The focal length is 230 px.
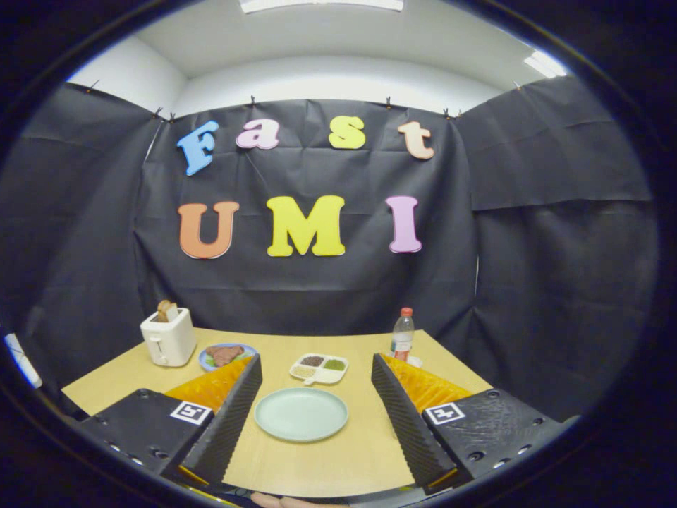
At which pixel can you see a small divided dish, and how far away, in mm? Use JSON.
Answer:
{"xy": [319, 367], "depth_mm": 596}

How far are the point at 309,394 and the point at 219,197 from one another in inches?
39.66

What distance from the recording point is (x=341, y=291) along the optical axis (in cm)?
104.1

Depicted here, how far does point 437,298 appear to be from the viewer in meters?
1.077

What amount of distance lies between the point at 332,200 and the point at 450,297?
0.824 m

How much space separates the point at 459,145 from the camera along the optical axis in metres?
1.093

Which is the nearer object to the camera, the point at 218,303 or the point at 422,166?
the point at 218,303

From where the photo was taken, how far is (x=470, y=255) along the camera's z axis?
105.4cm

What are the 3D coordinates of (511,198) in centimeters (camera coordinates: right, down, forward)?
(83.5, -30.8, 81.5)

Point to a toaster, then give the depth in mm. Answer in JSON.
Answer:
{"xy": [169, 337], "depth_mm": 455}

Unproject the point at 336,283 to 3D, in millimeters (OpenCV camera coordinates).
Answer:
(-11, 158, 1043)

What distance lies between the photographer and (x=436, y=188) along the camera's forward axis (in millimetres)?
1083

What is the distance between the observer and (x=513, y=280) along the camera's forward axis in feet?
2.640

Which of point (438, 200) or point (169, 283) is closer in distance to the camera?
point (169, 283)

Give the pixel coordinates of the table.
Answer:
(319, 466)

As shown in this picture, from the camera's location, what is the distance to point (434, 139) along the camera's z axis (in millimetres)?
1111

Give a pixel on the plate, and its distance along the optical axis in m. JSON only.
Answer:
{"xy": [300, 413], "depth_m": 0.374}

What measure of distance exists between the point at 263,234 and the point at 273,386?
74.5 cm

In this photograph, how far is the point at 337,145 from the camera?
41.58 inches

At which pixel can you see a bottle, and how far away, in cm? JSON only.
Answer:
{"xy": [403, 333], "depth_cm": 57.4}

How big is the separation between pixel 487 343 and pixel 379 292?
2.224ft
